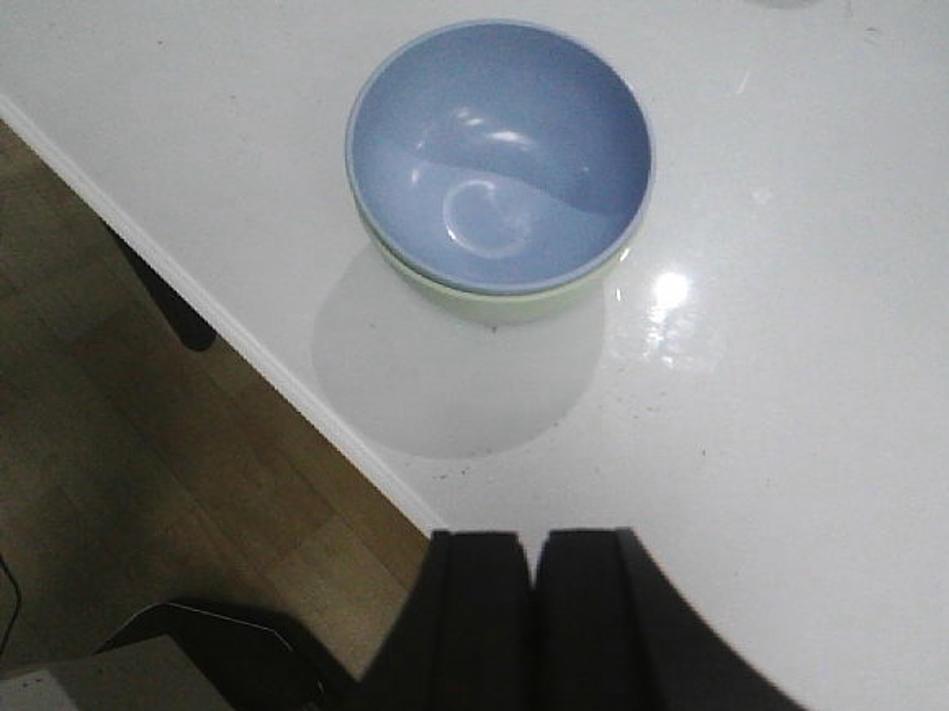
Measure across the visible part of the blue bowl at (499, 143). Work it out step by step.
Actual size ≈ 13.4 cm
Edges: (347, 158), (652, 158)
Size in the image = 652 − 347 = 305 px
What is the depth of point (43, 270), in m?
1.289
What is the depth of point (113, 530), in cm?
111.9
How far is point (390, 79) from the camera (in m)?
0.364
